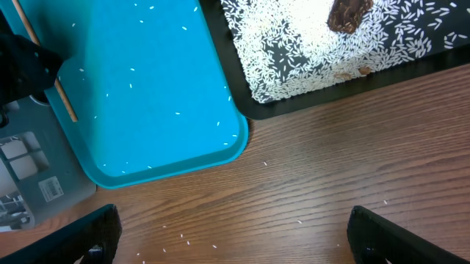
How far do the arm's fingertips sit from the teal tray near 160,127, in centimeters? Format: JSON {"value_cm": 26.9}
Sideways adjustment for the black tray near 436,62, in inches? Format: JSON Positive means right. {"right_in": 7.3}
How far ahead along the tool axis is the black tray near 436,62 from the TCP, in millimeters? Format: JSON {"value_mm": 151}
